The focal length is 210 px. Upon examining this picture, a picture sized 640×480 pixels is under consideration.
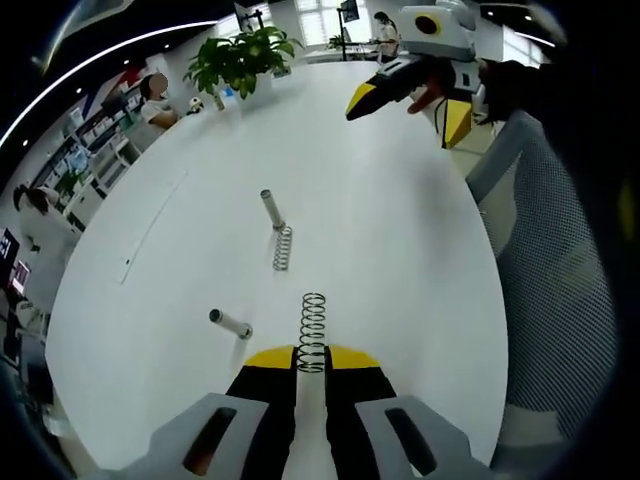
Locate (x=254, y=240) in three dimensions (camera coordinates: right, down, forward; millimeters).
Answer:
(-76, -11, 259)

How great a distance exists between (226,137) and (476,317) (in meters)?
0.639

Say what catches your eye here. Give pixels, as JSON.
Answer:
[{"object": "small wire spring", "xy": [312, 325]}, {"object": "potted plant", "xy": [241, 59]}]

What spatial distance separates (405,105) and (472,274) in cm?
51.6

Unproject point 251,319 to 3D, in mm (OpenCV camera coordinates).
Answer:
(-65, 72, 202)

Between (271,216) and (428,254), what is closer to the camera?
(428,254)

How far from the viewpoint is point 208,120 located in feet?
2.176

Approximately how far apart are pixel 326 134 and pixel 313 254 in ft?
0.937

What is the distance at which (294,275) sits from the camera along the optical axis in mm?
223

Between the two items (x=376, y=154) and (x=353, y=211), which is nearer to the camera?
(x=353, y=211)

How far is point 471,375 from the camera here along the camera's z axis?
131 millimetres

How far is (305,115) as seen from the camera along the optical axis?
0.470m

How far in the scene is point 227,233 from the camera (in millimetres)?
274

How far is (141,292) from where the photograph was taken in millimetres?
243

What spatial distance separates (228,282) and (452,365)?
0.253m

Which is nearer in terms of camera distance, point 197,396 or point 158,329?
point 197,396

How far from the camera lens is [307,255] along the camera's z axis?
9.23 inches

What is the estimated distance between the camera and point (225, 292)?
8.82 inches
